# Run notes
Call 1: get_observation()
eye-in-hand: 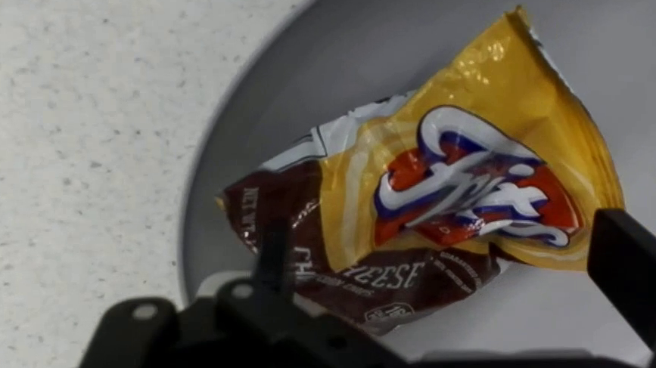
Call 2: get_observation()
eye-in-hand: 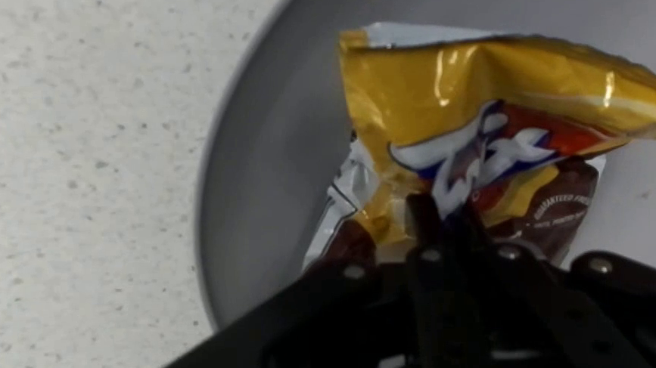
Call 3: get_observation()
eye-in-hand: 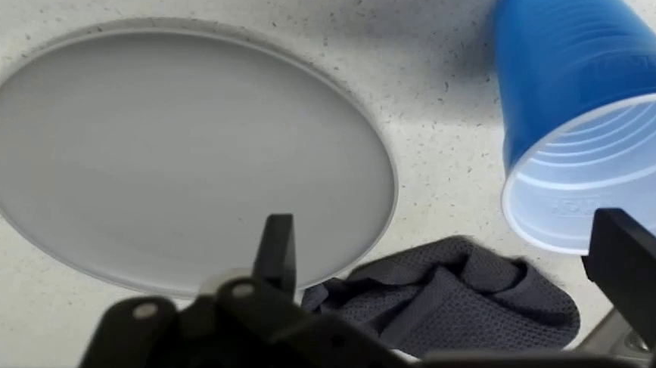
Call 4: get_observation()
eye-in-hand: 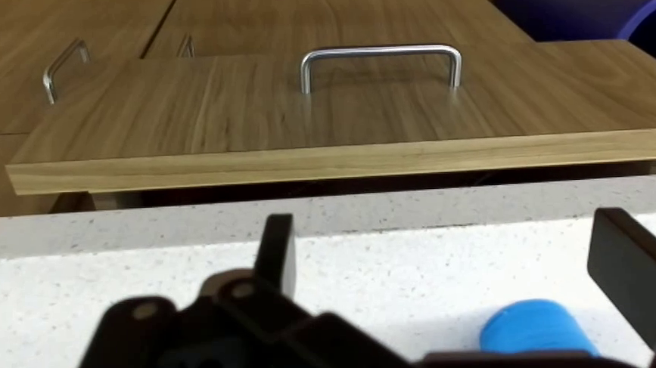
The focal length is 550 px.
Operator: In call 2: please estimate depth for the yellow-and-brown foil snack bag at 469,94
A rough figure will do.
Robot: Depth: 13 cm.
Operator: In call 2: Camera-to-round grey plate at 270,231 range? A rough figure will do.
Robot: Roughly 20 cm.
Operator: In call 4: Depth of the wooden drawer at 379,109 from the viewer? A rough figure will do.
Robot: That's 35 cm.
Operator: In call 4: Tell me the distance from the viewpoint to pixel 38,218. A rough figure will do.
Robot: Pixel 38,218 sits about 29 cm away.
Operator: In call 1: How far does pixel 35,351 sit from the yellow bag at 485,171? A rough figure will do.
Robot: Around 20 cm.
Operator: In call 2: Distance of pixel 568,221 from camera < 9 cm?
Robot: no
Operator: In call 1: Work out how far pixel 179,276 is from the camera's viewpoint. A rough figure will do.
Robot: Roughly 22 cm from the viewpoint.
